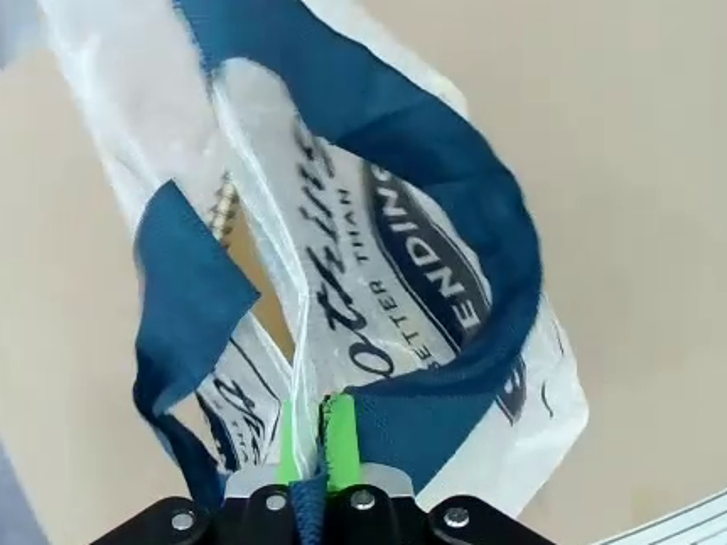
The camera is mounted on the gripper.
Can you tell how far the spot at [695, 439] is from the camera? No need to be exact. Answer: 48 centimetres
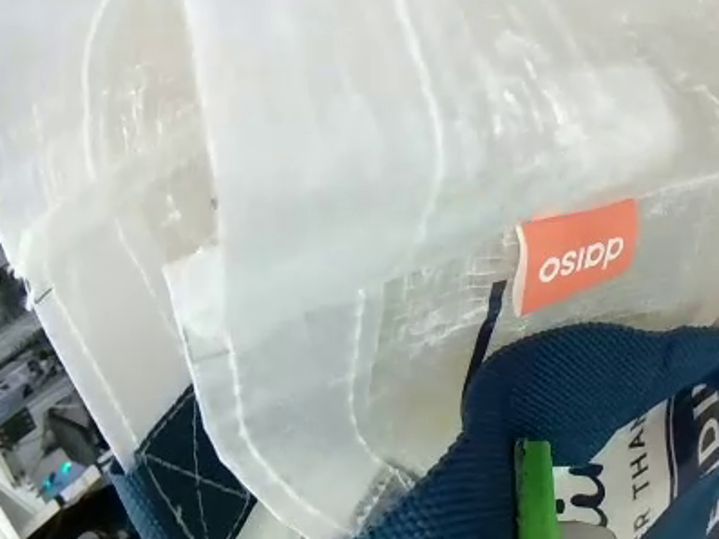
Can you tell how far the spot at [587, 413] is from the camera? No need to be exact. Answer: 13 centimetres
